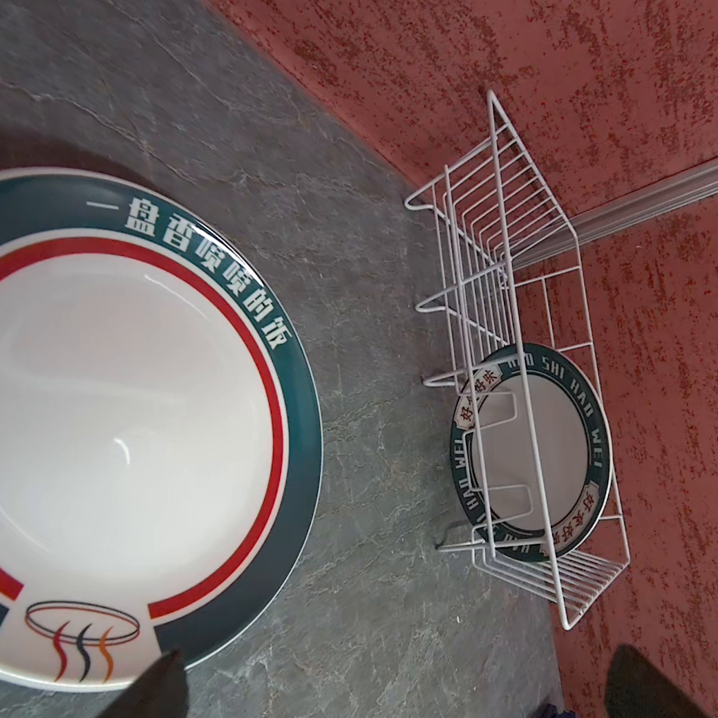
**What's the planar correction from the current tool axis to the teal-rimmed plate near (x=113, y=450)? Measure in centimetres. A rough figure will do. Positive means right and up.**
-13, -2

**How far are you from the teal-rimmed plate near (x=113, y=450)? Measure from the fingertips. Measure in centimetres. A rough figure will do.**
18

